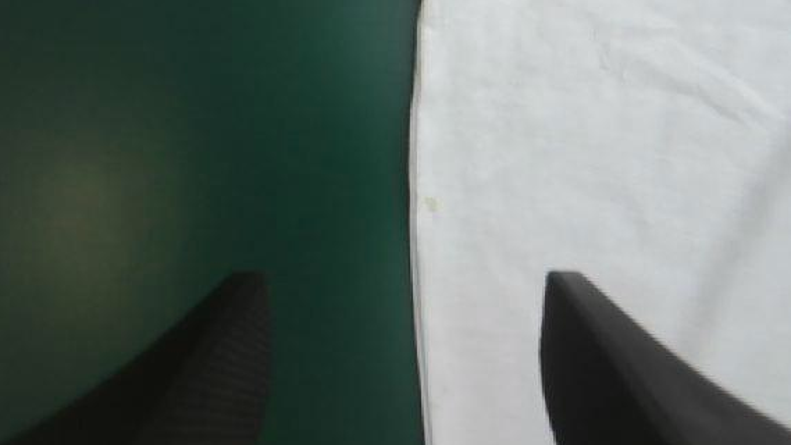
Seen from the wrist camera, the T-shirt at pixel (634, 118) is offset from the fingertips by 89 mm to the right.
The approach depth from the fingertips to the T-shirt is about 151 mm.
